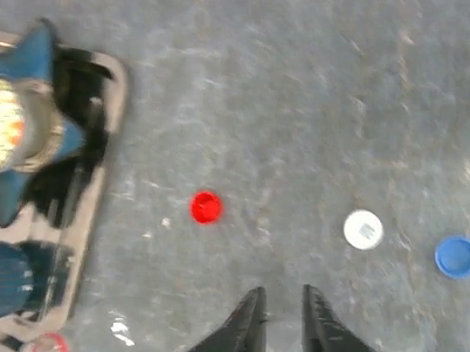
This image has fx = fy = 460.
Prompt: Identify the direction, left or right, in which the blue cap seen at (x=457, y=254) must move to be horizontally centred in the picture.
Response: Left

Prompt: In the picture, is the red cap seen at (x=205, y=205) further left or further right than the white cap seen at (x=364, y=228)?
Response: Left

Prompt: Does the white cap seen at (x=364, y=228) measure narrower than 0.5 in?
Response: No

Prompt: Would the red cap seen at (x=205, y=205) turn out too wide for fingers spreading to 1.9 in?
Response: No

